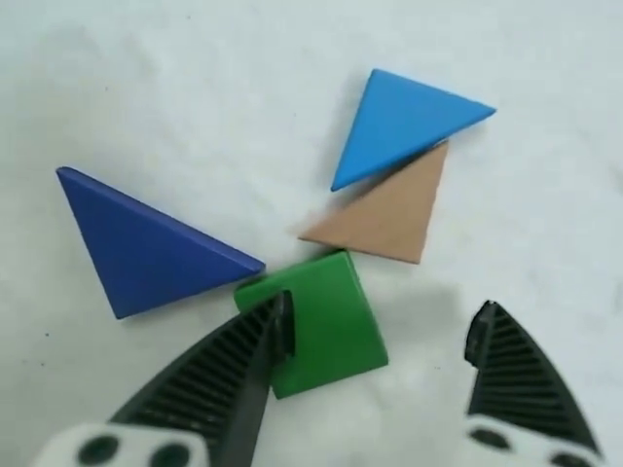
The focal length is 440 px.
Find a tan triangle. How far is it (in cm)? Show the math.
Location: (389, 219)
Opposite edges: (372, 188), (419, 262)
Apparent size = √((419 - 372)² + (262 - 188)²) = 88 px
Real size ≈ 2.4 cm
Depth = focal length · real size / apparent size = 440 · 2.4 / 88 = 12.0 cm
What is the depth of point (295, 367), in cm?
12.8
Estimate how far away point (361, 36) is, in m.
0.120
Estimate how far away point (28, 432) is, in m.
0.155
